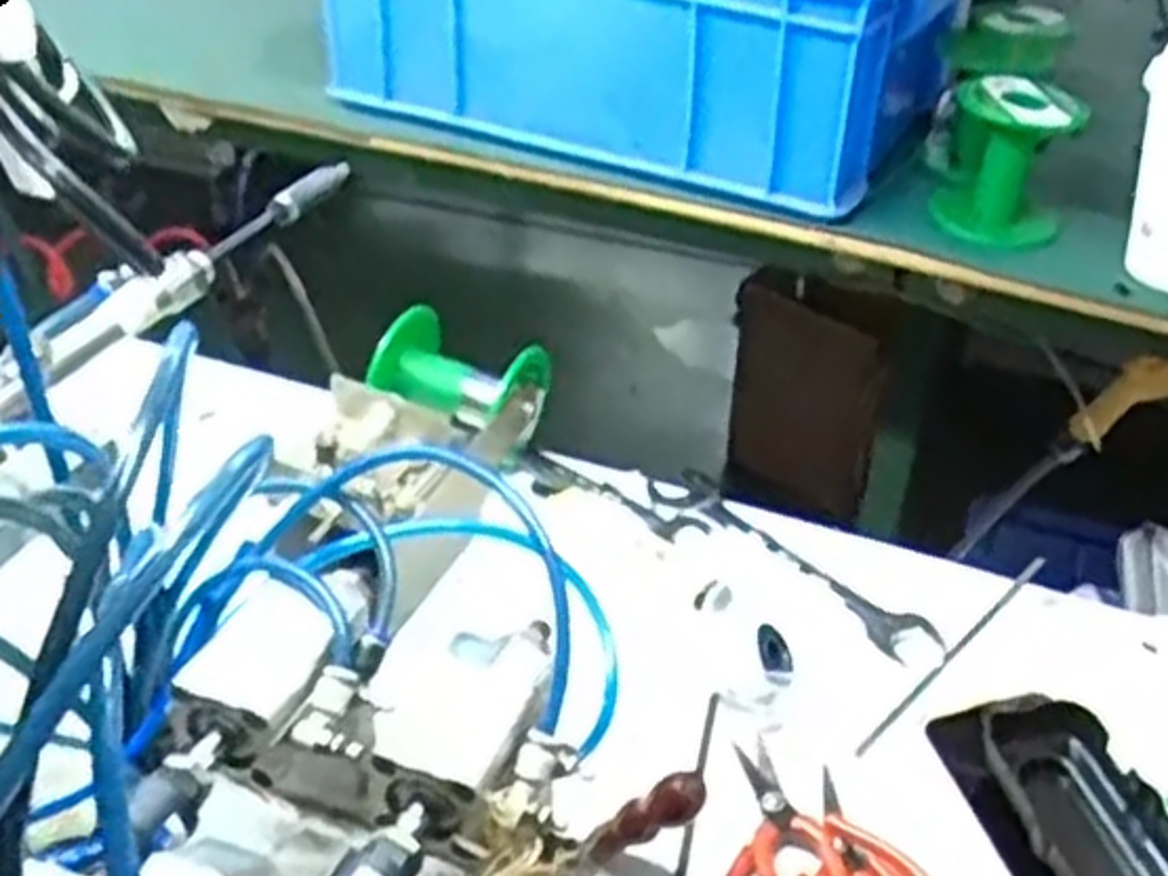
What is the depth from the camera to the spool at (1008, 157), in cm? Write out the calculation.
Opposite edges: (1025, 76), (977, 245)
Physical span across the view ≈ 9.3 cm
Apparent span = √((1025 − 977)² + (245 − 76)²) = 176 px
Focal length ≈ 1300 px
Distance from the camera = focal length × physical span ÷ apparent span = 1300 × 9.3 ÷ 176 = 68.7 cm
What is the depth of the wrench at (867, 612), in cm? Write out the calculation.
Opposite edges: (647, 477), (903, 638)
Physical span across the view ≈ 15.5 cm
Apparent span = √((903 − 647)² + (638 − 477)²) = 302 px
Distance from the camera = focal length × physical span ÷ apparent span = 1300 × 15.5 ÷ 302 = 66.7 cm
